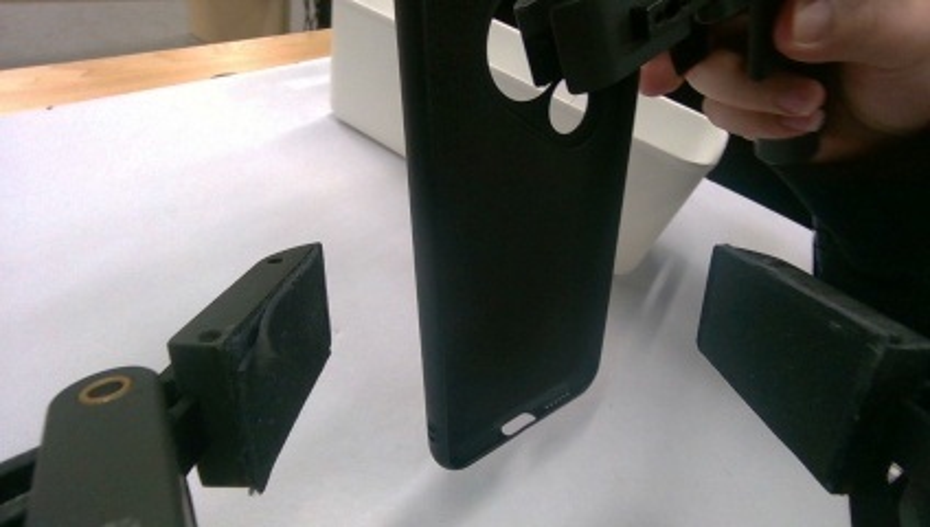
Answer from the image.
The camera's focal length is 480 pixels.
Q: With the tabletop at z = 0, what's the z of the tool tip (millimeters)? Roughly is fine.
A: 113 mm.
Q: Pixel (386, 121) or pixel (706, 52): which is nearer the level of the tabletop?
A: Pixel (386, 121).
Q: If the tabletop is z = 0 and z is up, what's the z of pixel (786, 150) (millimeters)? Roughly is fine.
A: 129 mm.
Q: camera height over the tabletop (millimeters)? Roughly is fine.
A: 188 mm.
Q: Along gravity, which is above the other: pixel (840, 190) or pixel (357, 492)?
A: Pixel (840, 190).
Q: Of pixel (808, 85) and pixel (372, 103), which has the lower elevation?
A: Pixel (372, 103).
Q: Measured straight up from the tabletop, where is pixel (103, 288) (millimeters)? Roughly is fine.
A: 0 mm.
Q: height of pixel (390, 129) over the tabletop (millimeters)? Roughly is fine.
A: 19 mm.
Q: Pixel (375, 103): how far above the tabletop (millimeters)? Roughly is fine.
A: 32 mm.
